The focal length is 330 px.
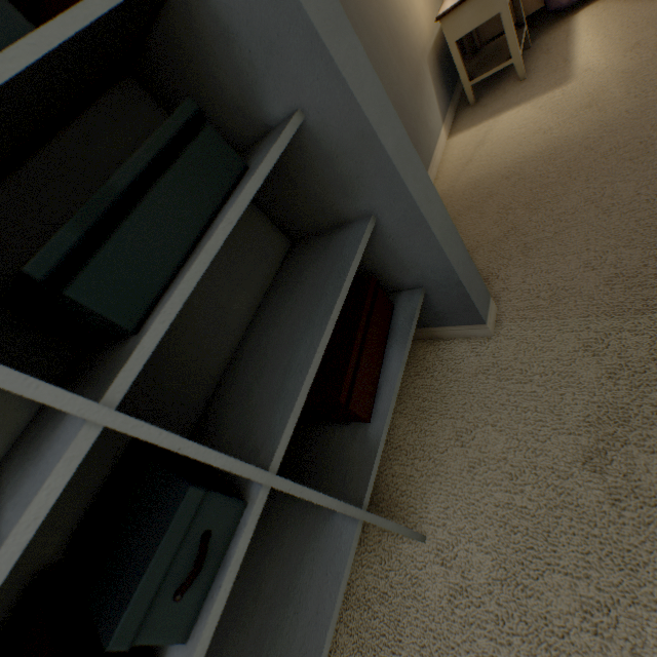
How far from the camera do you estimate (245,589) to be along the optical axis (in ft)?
2.76

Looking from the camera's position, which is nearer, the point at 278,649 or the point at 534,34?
the point at 278,649

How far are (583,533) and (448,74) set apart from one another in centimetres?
261

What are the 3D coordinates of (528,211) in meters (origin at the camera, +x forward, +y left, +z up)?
(1.37, -0.83, 0.49)

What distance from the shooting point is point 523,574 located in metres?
0.78

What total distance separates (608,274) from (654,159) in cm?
51

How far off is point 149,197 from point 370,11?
170 centimetres

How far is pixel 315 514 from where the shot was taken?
838 mm

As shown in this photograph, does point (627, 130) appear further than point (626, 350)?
Yes

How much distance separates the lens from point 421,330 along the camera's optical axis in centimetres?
129

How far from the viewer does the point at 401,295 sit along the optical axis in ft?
3.59

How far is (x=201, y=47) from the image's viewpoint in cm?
66

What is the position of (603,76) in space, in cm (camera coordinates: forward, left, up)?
(155, -129, 119)

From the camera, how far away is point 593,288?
40.8 inches

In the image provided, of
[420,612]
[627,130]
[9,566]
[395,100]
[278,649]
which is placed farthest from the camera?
[395,100]

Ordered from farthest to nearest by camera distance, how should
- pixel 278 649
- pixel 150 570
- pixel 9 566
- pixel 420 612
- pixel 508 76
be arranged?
pixel 508 76
pixel 420 612
pixel 278 649
pixel 150 570
pixel 9 566

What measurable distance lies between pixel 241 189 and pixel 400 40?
5.87 ft

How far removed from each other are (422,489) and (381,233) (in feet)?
2.57

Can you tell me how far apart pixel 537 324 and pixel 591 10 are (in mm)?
2183

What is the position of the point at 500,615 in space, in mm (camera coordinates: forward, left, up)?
(761, -398, -664)

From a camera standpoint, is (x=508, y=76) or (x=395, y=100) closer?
(x=395, y=100)

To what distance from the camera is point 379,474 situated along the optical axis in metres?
1.13

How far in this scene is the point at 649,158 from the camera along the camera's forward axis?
117cm
